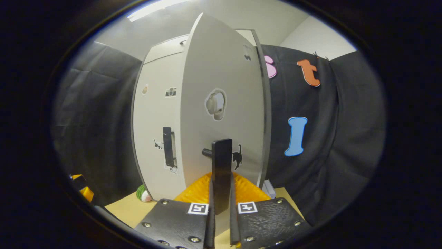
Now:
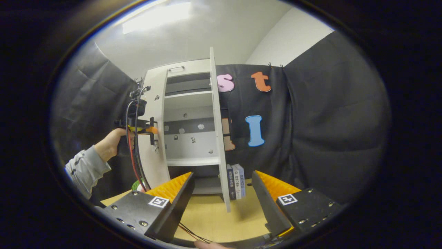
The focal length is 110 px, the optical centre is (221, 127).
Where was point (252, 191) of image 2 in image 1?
hidden
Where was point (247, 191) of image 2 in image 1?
hidden
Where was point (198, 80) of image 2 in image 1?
hidden
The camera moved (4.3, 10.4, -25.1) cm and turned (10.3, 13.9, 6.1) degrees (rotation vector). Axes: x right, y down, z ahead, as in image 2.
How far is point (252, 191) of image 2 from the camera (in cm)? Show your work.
Same point in image 1: hidden, so can't triangulate
Depth by eye ~ 72.3 cm
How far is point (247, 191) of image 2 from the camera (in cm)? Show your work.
Same point in image 1: hidden, so can't triangulate
Depth by eye ~ 74.0 cm
